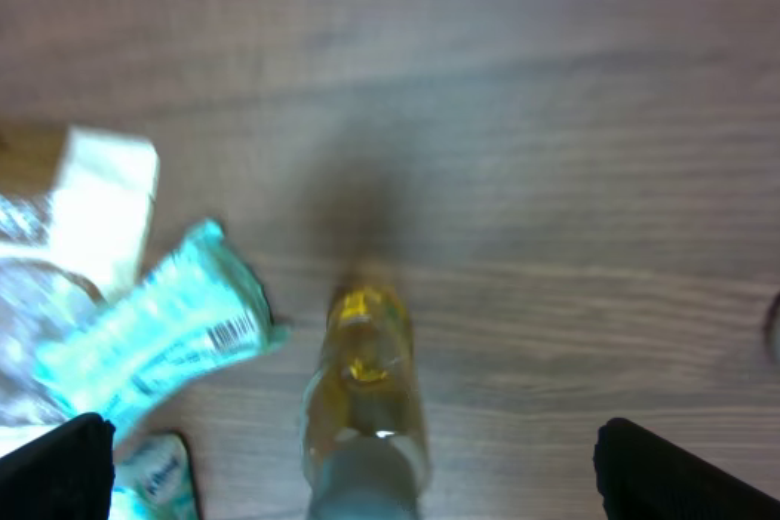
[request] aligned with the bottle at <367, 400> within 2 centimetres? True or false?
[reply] False.
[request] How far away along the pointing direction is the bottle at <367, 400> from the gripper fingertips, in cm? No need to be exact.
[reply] Roughly 5 centimetres.
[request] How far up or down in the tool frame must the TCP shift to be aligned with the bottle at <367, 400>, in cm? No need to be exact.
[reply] Down 4 centimetres.
